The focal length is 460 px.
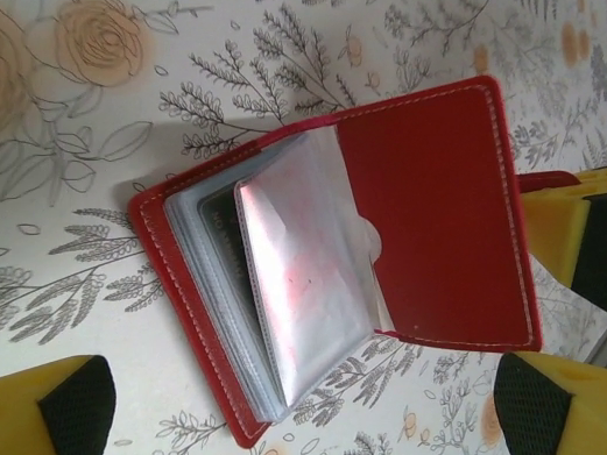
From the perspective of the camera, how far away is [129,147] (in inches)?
5.71

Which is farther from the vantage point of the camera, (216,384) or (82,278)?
(216,384)

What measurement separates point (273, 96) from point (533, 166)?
0.870 ft

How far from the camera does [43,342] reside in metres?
0.131

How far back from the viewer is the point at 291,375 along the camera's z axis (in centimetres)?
16.5

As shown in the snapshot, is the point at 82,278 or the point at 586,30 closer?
the point at 82,278

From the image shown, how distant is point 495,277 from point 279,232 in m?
0.080

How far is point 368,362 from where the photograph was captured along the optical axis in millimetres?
231

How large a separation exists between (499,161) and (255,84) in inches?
3.72

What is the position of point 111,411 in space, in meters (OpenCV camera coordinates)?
(-0.040, 0.039, 0.095)

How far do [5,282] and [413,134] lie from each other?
13.5cm

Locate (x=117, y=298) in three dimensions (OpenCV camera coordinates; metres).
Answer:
(-0.060, 0.023, 0.144)

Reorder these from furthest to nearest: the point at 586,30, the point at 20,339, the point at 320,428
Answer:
the point at 586,30 → the point at 320,428 → the point at 20,339

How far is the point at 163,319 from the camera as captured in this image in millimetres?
155

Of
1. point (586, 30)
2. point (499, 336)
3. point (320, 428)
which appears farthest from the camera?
point (586, 30)

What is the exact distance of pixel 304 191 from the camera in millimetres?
161

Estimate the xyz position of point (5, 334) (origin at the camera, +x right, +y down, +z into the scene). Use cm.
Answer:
(-8.2, 3.0, 12.4)

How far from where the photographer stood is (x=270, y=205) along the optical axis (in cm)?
14.9

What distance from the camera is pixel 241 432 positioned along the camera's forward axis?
0.168m

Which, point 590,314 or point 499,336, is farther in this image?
point 590,314

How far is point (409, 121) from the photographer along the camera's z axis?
158 mm

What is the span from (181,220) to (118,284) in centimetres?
2.9

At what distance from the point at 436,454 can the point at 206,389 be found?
176 millimetres
